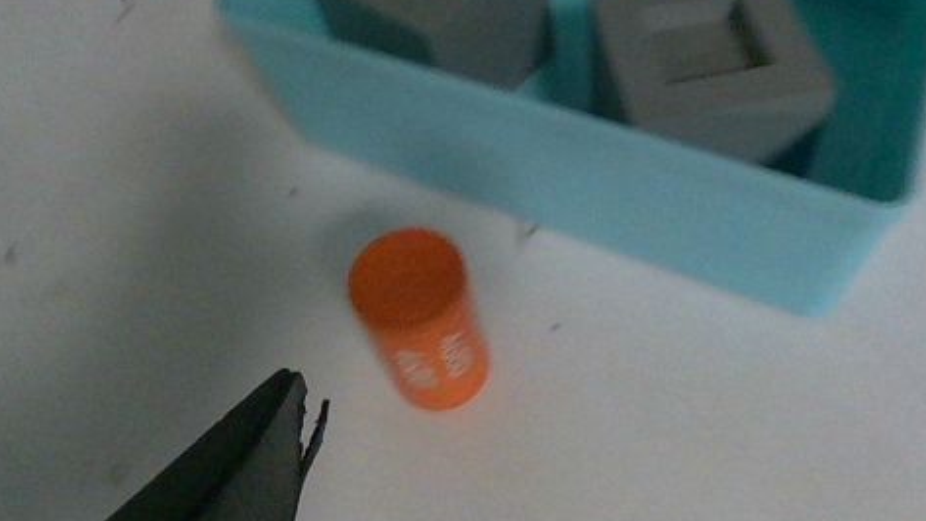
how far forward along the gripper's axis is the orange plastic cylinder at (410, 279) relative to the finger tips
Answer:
approx. 16.6 centimeters
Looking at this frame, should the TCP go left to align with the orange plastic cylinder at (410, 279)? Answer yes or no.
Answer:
yes
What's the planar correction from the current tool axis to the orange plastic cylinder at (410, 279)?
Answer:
left: 5.3 centimeters; down: 10.5 centimeters
